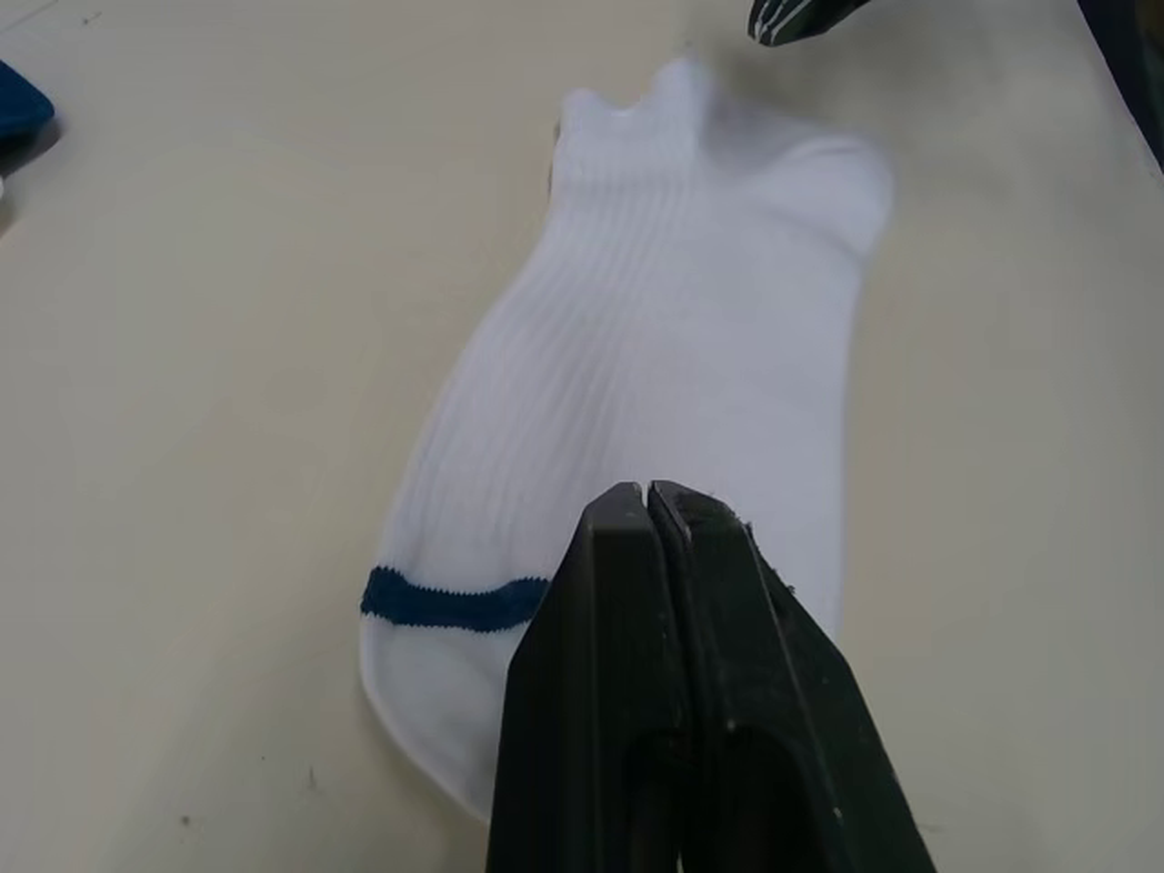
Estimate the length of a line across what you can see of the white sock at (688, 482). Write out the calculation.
True span ≈ 8.2 cm
Edges: (449, 379), (840, 548)
Span in the image = √((840 - 449)² + (548 - 379)²) = 426 px
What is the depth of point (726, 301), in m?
0.167
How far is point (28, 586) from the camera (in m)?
0.122
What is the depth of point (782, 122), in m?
0.226
